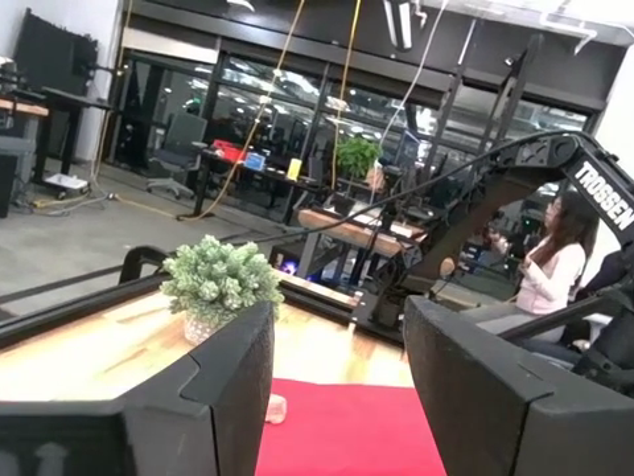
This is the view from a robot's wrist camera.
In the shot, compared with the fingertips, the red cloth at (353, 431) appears lower.
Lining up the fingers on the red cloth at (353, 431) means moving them 2.0 inches right and 11.8 inches down.
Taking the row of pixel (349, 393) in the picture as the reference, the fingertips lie above it.
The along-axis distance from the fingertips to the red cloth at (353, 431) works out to 10.7 inches.
